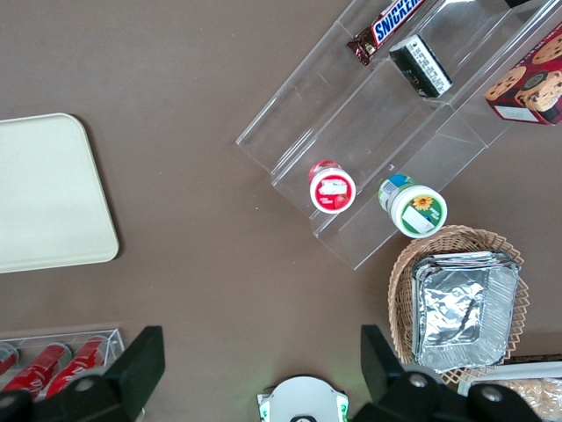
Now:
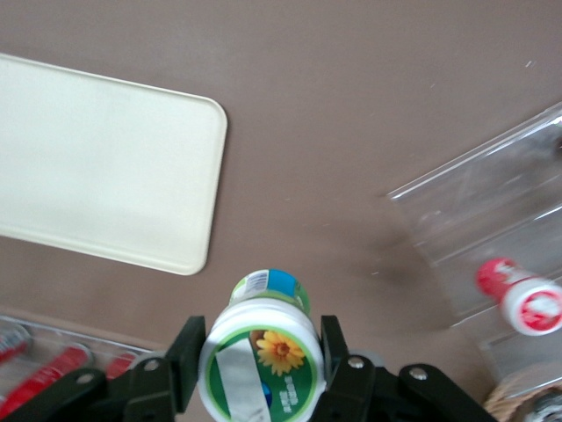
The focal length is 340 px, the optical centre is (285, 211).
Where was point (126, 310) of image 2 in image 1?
[79, 304]
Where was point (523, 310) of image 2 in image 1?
[319, 196]
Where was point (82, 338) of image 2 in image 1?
[56, 337]
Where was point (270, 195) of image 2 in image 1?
[145, 174]
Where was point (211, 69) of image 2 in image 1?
[52, 87]
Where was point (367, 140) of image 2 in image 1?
[200, 100]
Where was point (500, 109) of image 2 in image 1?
[296, 34]
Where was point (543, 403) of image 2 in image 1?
[417, 266]
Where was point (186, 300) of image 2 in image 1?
[121, 280]
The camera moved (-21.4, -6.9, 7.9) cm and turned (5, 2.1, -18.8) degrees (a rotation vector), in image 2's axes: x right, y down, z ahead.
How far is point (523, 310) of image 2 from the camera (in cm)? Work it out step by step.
Same point in image 1: (319, 196)
Lens distortion: small
Corrected for the turn = (319, 196) rotated by (-5, -2.1, 18.8) degrees = (305, 235)
Parallax in x = 305 - 523 = -218 px
Pixels from centre = 305 - 285 = 20 px
Depth = (focal length * move right - pixels from centre * move ahead) / parallax = (340 * (-21.4) - 20 * 7.9) / (-218) = (-7276 - 158) / (-218) = -7434 / (-218) = 34.1 cm
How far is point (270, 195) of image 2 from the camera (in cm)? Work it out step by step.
Same point in image 1: (145, 174)
Lens distortion: small
Corrected for the turn = (145, 174) rotated by (-5, -2.1, 18.8) degrees = (147, 158)
Parallax in x = 147 - 270 = -123 px
Pixels from centre = 147 - 285 = -138 px
Depth = (focal length * move right - pixels from centre * move ahead) / parallax = (340 * (-21.4) - (-138) * 7.9) / (-123) = (-7276 - (-1090.2)) / (-123) = -6185.8 / (-123) = 50.3 cm
